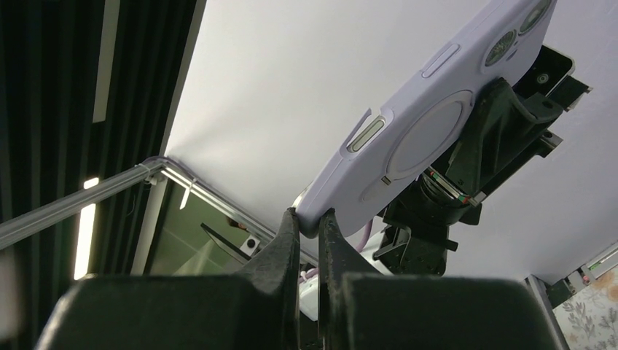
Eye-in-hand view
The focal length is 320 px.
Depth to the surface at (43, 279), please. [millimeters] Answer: 2572 mm
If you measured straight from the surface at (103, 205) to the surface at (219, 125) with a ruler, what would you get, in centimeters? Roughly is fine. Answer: 249 cm
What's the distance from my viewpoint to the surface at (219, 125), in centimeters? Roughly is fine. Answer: 80 cm
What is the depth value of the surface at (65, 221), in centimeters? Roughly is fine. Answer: 242 cm
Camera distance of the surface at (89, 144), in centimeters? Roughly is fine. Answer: 209 cm
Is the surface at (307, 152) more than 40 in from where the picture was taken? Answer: no
